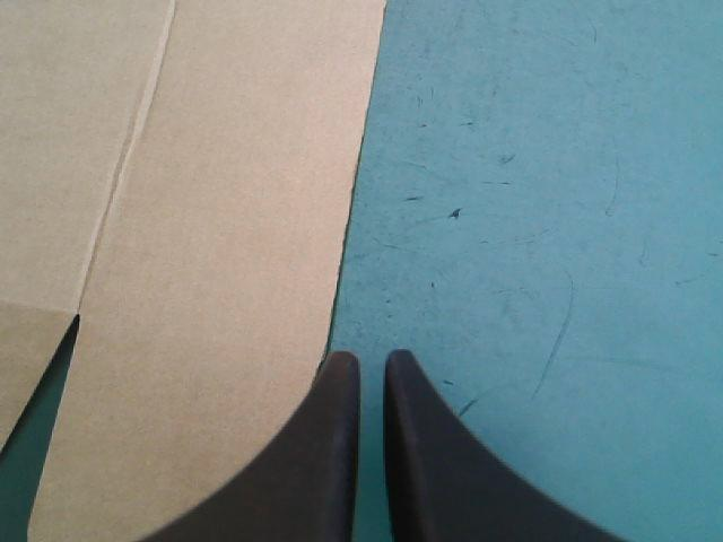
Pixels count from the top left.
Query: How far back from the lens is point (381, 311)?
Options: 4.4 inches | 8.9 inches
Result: 8.9 inches
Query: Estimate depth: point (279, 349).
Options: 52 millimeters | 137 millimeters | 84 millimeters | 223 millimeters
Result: 223 millimeters
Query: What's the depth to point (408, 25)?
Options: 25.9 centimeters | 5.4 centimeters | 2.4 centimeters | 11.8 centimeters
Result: 25.9 centimeters
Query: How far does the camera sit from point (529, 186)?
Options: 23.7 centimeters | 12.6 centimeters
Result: 23.7 centimeters
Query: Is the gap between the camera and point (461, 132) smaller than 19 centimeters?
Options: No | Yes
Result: No
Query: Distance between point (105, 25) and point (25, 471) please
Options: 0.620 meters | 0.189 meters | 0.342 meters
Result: 0.189 meters
